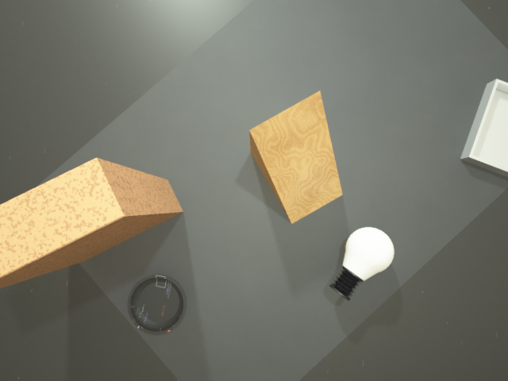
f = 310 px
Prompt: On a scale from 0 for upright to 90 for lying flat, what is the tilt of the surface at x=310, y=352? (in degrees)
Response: 90

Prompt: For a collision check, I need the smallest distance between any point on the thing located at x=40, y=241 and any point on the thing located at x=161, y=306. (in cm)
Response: 4.7

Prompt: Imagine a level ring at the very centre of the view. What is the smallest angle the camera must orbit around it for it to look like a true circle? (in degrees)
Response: 3

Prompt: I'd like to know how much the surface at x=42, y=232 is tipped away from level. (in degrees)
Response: 0

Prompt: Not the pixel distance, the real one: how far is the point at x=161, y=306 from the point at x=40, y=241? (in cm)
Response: 18.5

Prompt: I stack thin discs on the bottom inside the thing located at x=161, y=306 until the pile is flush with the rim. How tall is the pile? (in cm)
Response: 0.9

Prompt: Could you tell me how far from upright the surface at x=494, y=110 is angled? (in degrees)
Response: 90

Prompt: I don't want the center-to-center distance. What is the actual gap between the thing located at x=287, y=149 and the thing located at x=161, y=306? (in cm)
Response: 14.1

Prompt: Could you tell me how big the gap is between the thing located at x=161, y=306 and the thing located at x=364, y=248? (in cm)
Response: 15.6

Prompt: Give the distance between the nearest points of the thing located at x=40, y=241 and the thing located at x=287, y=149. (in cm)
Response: 10.0

